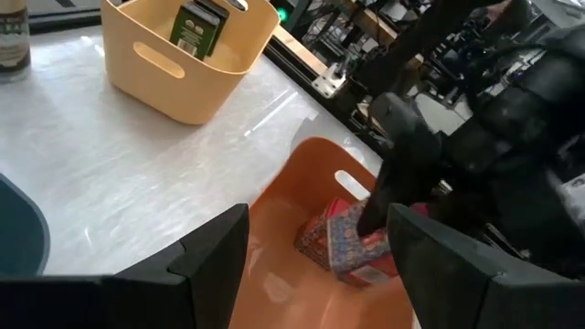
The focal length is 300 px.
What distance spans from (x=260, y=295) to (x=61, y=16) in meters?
0.46

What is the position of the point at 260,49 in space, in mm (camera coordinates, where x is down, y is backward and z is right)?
(-166, -417, -49)

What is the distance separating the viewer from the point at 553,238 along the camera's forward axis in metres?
0.17

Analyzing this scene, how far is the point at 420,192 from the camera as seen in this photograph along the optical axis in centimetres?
20.9

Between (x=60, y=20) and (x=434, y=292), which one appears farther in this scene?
(x=60, y=20)

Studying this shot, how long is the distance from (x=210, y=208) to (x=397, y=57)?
0.41 meters

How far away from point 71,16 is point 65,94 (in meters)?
0.15

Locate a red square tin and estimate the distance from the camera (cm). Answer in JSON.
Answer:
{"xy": [343, 243], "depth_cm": 25.7}

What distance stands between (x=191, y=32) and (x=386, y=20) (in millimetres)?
1349

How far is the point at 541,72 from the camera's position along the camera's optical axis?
0.19 metres

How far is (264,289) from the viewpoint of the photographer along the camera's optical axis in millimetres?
338

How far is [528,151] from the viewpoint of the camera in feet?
0.62

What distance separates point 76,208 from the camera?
28.6cm

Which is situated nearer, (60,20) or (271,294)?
(271,294)

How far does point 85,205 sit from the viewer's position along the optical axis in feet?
0.96

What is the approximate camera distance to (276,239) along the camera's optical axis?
1.267 ft

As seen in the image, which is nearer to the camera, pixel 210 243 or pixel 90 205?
pixel 210 243

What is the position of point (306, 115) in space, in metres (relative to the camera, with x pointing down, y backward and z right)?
(-0.107, -0.611, 0.025)
